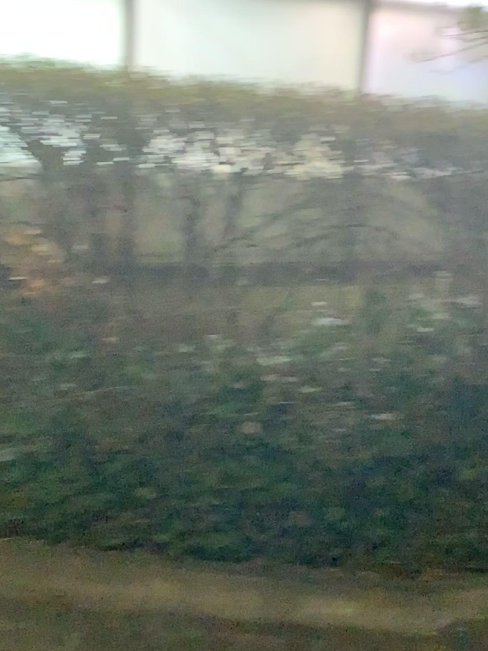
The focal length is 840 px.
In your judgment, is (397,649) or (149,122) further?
(397,649)

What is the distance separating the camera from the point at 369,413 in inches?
97.2

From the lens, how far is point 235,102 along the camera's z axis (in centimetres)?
221

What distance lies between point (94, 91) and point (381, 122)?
2.46 ft

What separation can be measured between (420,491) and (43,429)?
117 centimetres

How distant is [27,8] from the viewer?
3.22 metres

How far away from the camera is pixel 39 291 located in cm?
242

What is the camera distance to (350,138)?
220cm

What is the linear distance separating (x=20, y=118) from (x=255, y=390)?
1.00m

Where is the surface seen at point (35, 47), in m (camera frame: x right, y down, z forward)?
(-0.79, -1.06, 3.25)

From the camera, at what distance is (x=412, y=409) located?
244 centimetres

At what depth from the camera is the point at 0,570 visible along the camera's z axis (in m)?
2.59

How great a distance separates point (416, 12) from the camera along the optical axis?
11.9 ft

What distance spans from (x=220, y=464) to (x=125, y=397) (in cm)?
35

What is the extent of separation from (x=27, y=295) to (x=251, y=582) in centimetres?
111

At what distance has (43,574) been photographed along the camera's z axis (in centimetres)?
258

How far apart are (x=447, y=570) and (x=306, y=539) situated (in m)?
0.46

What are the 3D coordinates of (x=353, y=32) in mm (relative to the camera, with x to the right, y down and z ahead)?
(470, -1252, 3617)

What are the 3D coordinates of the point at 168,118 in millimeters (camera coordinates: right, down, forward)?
(-194, -535, 2199)
